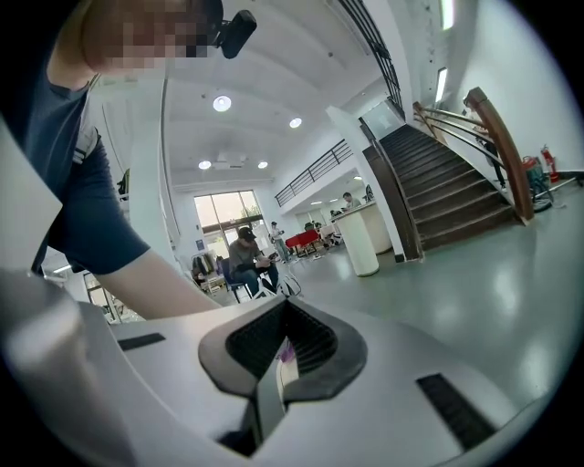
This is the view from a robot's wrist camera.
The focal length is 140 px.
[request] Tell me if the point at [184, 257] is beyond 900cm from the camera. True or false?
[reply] False.
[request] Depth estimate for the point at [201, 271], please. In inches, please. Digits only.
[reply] 190.6
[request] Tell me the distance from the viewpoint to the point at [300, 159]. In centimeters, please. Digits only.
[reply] 658.6
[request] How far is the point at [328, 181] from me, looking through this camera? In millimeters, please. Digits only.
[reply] 5794
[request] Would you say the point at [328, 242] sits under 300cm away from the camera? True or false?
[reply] False.
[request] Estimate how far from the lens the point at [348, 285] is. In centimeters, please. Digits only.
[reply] 139.8
